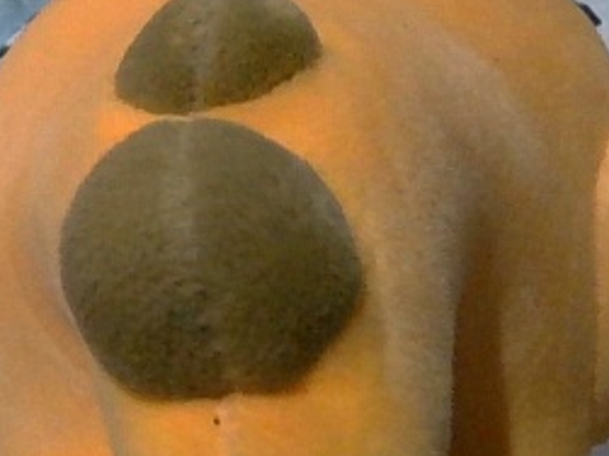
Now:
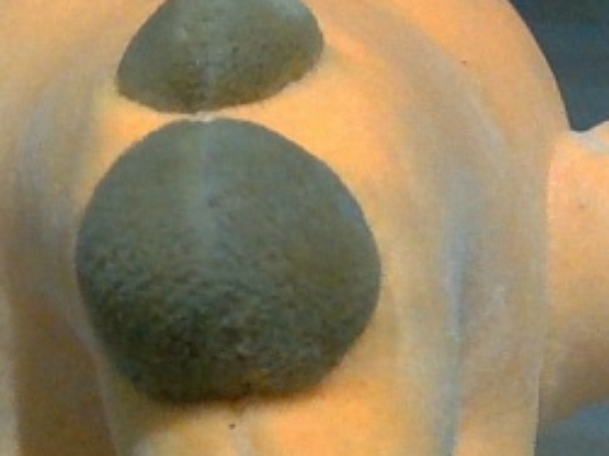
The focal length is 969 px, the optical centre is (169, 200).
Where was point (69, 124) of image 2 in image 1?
moved
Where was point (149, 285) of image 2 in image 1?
moved
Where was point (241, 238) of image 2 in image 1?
moved
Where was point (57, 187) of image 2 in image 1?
moved
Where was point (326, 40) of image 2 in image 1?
moved
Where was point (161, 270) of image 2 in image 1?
moved
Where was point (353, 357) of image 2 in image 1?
moved
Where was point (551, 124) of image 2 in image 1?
moved
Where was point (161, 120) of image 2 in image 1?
moved
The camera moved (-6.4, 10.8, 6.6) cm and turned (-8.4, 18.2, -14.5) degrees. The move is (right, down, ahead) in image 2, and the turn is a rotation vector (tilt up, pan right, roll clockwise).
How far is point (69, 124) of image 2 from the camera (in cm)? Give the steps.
Same point in image 1: it moved, so can't triangulate
Depth ≈ 9.2 cm
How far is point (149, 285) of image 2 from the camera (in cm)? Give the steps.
Same point in image 1: it moved, so can't triangulate
Depth ≈ 6.6 cm
